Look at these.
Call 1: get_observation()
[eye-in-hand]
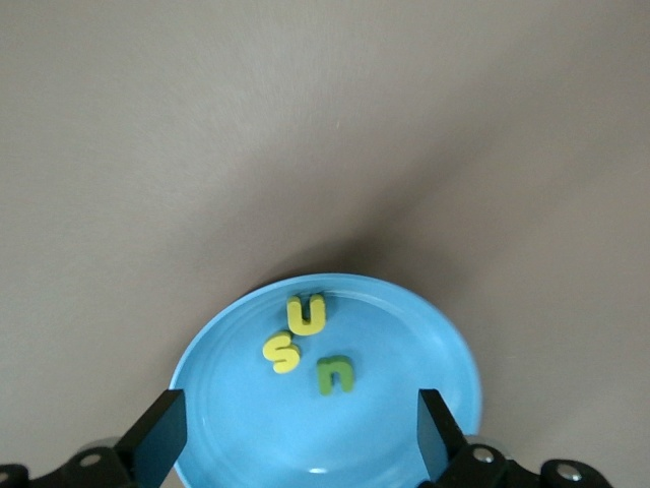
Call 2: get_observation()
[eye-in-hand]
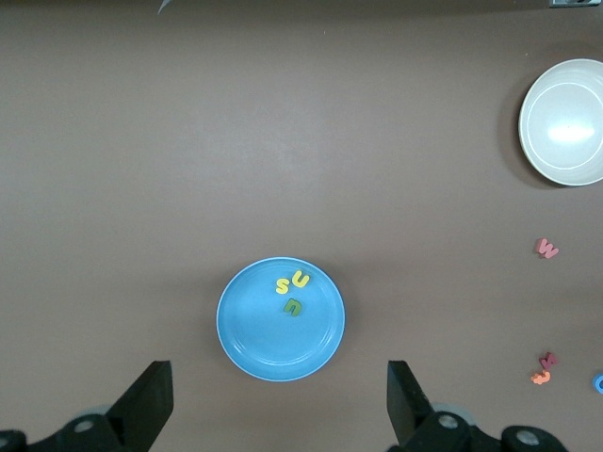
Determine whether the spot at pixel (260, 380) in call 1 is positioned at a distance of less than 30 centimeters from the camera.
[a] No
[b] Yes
b
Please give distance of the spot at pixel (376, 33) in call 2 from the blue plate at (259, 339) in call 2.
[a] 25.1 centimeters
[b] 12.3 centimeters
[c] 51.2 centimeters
c
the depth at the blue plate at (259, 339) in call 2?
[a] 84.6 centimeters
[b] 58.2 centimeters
b
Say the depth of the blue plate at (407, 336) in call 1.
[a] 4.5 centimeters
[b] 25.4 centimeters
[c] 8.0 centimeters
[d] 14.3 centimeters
b
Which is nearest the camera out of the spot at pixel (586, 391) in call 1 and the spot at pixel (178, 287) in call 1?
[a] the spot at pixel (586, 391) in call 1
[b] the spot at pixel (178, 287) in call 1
b
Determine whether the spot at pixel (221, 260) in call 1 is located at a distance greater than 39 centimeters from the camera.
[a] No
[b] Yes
a
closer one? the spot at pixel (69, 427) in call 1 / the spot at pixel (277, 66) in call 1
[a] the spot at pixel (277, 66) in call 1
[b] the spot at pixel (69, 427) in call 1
a
